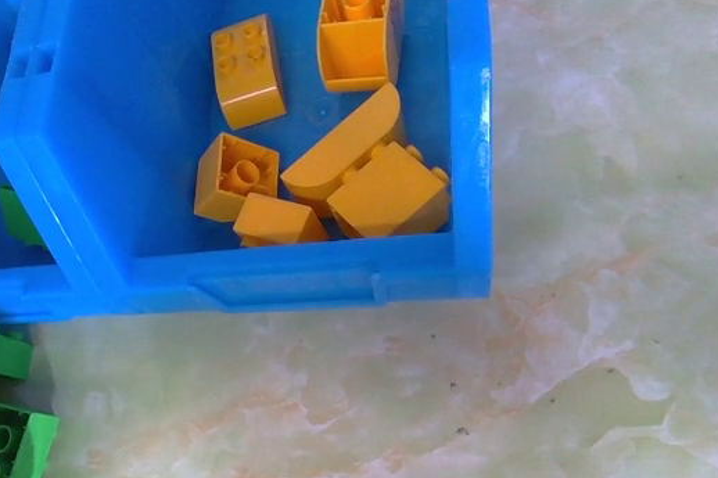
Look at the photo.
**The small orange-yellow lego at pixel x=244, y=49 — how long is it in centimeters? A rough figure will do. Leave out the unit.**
5

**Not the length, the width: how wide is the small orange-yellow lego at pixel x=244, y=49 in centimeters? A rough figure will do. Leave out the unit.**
3

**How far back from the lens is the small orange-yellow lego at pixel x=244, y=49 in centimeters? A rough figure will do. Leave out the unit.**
28

